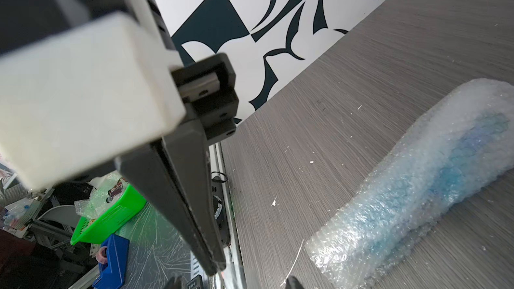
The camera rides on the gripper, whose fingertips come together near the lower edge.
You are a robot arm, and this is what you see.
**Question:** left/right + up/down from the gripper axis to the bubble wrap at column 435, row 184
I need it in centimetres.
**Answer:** 21.6cm to the right and 4.0cm down

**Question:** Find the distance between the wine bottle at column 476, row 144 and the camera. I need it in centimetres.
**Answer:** About 24.0cm

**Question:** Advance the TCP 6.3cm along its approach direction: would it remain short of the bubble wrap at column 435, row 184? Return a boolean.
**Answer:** True

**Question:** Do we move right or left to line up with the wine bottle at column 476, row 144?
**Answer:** Right

